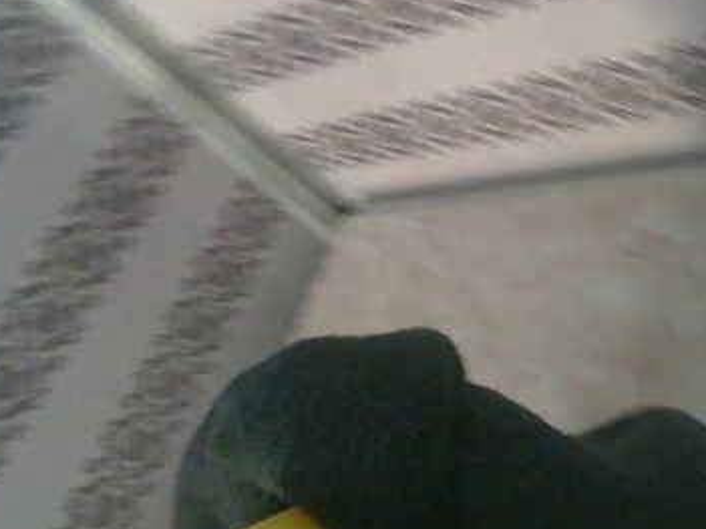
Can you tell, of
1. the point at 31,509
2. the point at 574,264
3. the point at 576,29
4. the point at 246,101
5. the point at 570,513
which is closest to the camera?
the point at 570,513

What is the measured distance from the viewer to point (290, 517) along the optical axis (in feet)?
0.256

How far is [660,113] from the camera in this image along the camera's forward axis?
570 millimetres

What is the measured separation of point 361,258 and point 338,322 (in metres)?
0.072

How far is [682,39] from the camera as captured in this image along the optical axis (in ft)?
1.639

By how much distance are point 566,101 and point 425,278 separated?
20.7 cm

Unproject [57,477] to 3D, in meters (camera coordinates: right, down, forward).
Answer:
(-0.244, 0.177, 0.710)

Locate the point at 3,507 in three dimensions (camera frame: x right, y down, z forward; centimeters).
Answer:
(-27.5, 19.2, 68.1)

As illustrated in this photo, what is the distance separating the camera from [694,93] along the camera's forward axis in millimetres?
537

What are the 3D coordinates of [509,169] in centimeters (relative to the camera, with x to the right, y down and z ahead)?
(14.3, -8.6, 70.5)

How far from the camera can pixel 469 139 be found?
697mm

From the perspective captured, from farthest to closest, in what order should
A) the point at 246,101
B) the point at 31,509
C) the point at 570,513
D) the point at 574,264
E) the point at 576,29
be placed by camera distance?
the point at 246,101, the point at 31,509, the point at 574,264, the point at 576,29, the point at 570,513

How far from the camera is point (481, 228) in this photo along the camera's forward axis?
2.298 ft

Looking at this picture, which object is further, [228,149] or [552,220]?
[228,149]

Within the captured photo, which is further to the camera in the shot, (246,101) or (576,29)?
(246,101)

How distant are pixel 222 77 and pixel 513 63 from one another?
0.996ft

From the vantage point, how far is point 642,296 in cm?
54.7

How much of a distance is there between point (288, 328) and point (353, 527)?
2.634ft

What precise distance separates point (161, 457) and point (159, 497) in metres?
0.036

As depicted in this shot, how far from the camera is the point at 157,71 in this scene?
757mm

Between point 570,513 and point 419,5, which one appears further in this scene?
point 419,5

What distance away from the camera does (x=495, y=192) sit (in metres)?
0.712

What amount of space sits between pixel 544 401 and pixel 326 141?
36.1 cm
